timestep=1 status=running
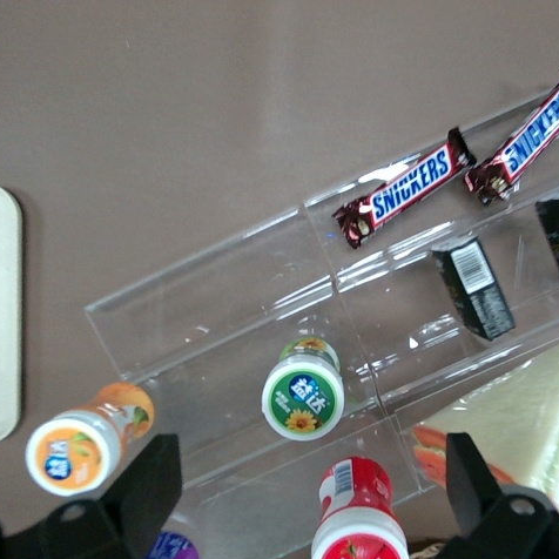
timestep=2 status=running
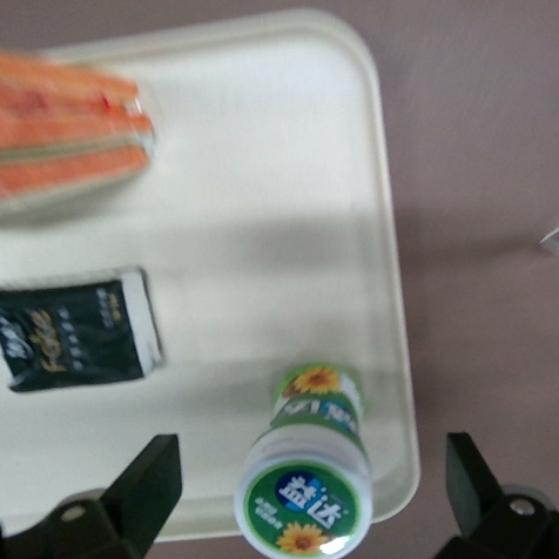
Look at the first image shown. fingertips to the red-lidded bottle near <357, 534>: 13cm
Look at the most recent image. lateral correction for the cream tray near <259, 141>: Left: 3cm
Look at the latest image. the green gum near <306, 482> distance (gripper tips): 3cm
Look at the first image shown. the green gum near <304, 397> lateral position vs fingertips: Left: 2cm
